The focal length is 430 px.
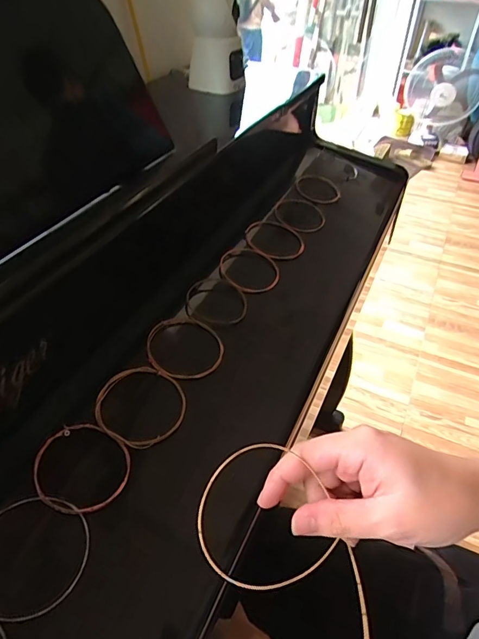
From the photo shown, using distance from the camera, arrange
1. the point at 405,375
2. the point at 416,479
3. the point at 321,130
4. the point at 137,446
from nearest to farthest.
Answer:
1. the point at 416,479
2. the point at 137,446
3. the point at 405,375
4. the point at 321,130

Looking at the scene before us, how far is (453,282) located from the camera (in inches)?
63.57

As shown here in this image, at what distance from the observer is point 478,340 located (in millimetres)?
1421

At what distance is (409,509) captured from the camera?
24.1 cm

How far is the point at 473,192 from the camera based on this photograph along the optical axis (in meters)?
1.972

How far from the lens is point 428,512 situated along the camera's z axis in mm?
241

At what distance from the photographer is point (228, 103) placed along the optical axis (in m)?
0.623

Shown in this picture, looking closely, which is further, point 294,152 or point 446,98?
point 446,98

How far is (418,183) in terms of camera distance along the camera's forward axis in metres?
2.039

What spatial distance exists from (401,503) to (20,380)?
0.269m

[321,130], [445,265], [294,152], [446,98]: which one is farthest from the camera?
[321,130]

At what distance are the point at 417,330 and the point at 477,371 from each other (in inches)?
8.76

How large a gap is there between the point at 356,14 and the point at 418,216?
889mm

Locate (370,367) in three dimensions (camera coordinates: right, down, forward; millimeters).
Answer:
(418, 152, 1366)

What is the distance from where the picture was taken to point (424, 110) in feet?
6.686

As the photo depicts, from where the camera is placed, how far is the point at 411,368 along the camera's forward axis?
4.483 ft

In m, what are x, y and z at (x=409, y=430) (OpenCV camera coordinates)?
(0.491, 0.321, 1.235)

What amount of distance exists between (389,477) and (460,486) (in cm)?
4.2

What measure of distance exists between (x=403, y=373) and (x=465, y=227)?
862mm

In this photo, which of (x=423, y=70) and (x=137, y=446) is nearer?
(x=137, y=446)

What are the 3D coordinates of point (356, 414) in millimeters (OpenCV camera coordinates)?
(345, 279, 1258)

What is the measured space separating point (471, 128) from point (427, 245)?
27.30 inches

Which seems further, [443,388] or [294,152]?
[443,388]
